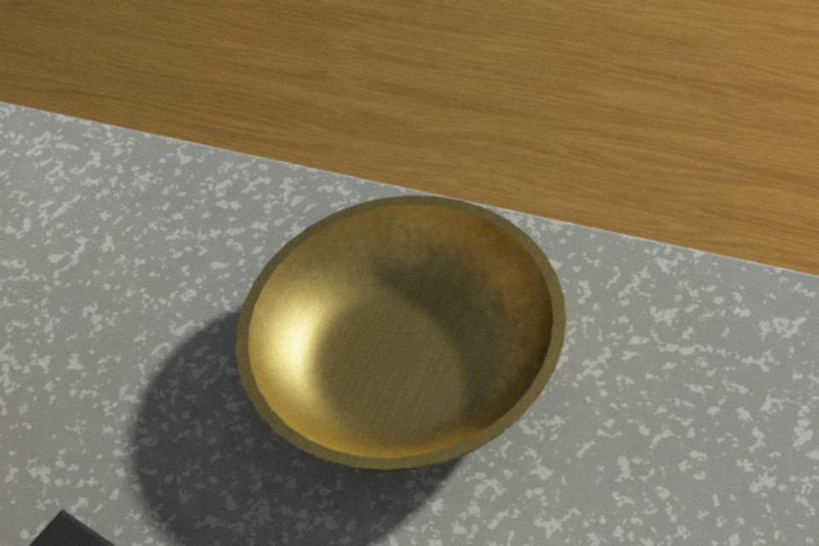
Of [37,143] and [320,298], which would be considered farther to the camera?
[37,143]

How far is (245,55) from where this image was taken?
162.9cm

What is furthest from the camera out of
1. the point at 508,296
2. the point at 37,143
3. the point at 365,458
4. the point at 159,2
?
the point at 159,2

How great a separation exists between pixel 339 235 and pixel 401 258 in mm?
17

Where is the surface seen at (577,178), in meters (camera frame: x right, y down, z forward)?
(0.157, -0.088, 1.470)

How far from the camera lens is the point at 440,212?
15.49 inches

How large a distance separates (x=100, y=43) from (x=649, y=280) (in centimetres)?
135.6

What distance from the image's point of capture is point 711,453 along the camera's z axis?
36.2 centimetres

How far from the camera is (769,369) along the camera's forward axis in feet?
1.225

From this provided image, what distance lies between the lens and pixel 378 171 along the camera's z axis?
1509 mm

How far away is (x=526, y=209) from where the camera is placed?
1.456 meters

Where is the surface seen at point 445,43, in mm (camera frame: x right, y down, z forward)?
(37, -234, 1600)

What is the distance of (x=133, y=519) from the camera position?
0.372 m

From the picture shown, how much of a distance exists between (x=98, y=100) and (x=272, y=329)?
4.203 ft

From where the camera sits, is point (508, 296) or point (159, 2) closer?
point (508, 296)

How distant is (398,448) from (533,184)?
3.671ft

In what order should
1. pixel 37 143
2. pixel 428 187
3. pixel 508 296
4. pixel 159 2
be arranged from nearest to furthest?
1. pixel 508 296
2. pixel 37 143
3. pixel 428 187
4. pixel 159 2

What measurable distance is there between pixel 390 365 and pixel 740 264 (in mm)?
91

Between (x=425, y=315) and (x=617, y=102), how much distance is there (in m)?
1.159

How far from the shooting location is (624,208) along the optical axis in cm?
144.1

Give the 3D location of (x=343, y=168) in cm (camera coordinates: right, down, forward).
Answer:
(-6.4, -10.1, 151.7)

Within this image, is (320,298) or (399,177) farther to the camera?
(399,177)

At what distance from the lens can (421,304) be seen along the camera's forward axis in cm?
39.4
